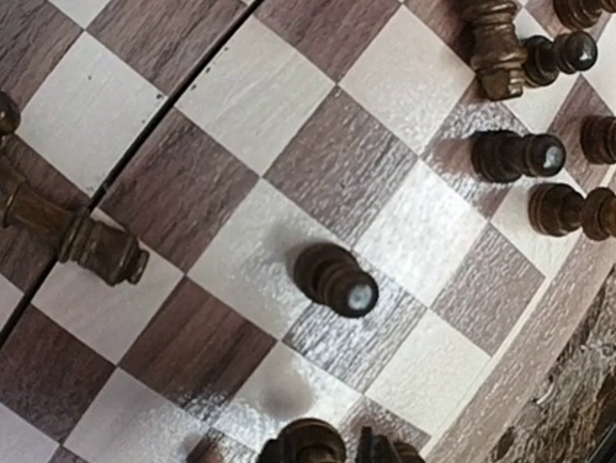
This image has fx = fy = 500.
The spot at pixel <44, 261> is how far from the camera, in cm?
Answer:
I'd say 11.2 centimetres.
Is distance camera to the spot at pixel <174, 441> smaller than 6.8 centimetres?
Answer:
no
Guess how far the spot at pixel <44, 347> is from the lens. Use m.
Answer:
Somewhere near 0.114 metres.
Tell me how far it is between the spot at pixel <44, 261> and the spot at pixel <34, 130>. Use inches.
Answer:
It's about 1.3 inches.
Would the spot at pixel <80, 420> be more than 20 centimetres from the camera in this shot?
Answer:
no
